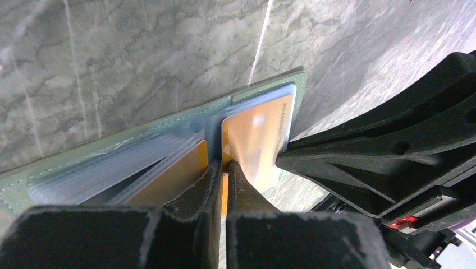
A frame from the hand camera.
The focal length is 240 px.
Work out how far the orange-yellow credit card at pixel [177, 179] is from the camera's viewpoint. Report lengths in inches.
=> 4.8 inches
gripper to the orange-yellow credit card at pixel [177, 179]: go left or go right?
=> Left
